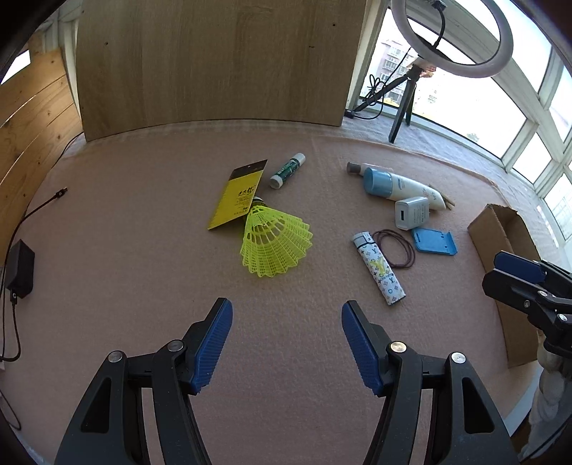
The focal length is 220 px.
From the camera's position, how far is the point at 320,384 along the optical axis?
15.1cm

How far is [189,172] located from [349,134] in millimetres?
295

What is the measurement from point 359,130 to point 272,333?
1.363 feet

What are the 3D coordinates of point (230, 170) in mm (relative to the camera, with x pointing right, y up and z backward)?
(-74, 95, -268)

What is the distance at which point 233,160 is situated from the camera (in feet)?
0.92

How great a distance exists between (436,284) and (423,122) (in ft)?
1.84

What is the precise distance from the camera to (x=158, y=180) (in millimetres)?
245

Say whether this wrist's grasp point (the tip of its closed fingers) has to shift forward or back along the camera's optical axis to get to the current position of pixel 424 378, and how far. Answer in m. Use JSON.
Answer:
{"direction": "back", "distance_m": 0.071}

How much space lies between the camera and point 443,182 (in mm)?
346

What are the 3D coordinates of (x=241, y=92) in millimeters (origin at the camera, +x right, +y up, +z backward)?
(-80, 265, -311)

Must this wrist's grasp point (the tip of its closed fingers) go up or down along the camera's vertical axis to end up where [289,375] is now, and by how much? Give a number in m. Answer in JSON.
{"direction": "down", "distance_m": 0.070}

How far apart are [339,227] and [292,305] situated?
0.344 feet

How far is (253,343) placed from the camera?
16.4cm

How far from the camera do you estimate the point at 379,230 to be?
0.25m

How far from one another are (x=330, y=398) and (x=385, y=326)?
85 millimetres

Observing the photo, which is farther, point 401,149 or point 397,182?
point 401,149

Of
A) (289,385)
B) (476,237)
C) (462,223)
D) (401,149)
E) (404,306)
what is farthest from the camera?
(401,149)

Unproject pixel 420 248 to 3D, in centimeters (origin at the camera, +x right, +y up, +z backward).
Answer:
(16.4, -0.6, -23.7)

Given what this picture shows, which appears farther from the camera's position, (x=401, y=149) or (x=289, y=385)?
(x=401, y=149)

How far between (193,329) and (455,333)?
0.26 m

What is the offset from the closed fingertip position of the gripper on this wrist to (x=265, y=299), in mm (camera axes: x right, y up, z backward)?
(-18, -13, -55)

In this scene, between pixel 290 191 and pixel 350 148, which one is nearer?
pixel 290 191

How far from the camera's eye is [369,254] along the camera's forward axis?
0.703 feet

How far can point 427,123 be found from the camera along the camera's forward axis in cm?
50.9

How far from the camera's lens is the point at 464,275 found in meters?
0.23

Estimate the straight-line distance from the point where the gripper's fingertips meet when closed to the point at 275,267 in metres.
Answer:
0.07

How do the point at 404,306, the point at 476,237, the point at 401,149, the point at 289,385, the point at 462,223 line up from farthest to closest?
the point at 401,149
the point at 462,223
the point at 476,237
the point at 404,306
the point at 289,385
